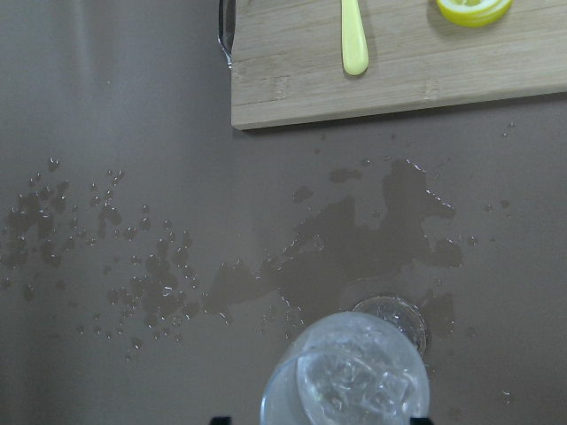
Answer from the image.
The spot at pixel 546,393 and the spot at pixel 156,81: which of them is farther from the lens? The spot at pixel 156,81.
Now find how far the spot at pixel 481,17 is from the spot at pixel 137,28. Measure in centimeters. 36.8 centimeters.
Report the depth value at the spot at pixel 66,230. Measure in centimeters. 49.1 centimeters.
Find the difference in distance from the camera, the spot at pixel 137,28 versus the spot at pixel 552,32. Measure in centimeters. 16.5 centimeters.
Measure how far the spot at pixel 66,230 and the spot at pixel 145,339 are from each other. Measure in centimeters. 17.0 centimeters.
